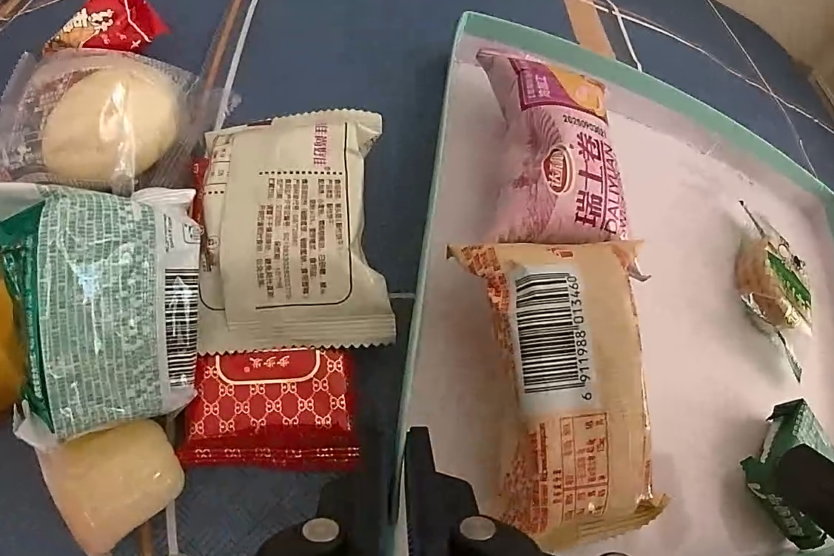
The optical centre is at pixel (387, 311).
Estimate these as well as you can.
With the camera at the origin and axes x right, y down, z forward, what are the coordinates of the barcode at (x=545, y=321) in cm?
(4.1, -0.1, 11.4)
